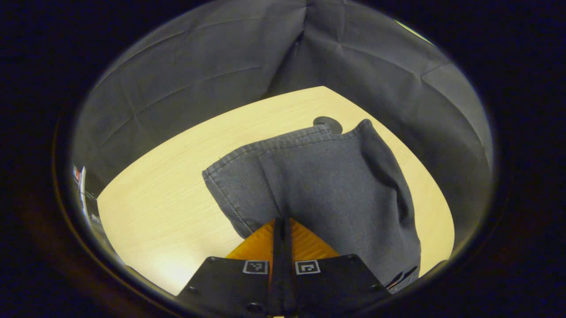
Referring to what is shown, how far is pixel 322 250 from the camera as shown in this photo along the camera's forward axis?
0.247 ft

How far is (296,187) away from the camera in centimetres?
18.3

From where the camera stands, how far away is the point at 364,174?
0.205m

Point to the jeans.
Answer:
[327,176]

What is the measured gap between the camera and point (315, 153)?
0.211 m

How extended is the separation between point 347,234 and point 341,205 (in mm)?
48

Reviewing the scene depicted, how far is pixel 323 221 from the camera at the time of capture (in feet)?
0.529

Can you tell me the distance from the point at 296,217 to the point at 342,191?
7.6cm

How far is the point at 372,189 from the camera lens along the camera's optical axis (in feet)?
0.631

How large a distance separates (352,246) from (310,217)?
0.245ft

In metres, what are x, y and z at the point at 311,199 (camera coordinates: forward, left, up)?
(0.177, -0.033, -0.055)

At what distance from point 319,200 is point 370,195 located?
0.285 feet

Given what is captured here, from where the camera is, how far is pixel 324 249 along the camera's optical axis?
0.249ft

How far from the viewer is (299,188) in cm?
18.3

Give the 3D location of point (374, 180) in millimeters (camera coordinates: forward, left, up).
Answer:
(199, -143, -34)
